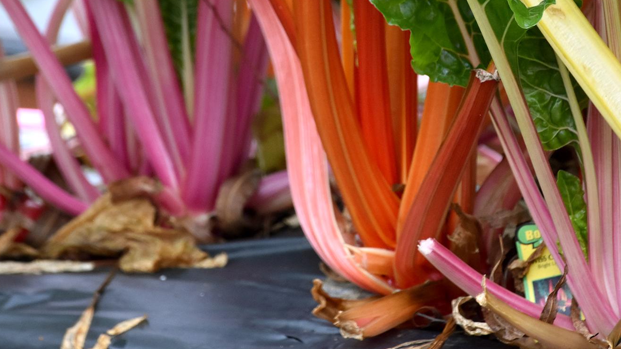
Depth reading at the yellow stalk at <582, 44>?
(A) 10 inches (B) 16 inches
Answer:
B
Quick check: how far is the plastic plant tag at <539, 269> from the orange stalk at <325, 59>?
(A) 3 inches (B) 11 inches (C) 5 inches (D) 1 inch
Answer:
C
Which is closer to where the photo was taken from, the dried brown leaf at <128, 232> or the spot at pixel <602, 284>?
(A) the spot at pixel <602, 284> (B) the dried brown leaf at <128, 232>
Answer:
A
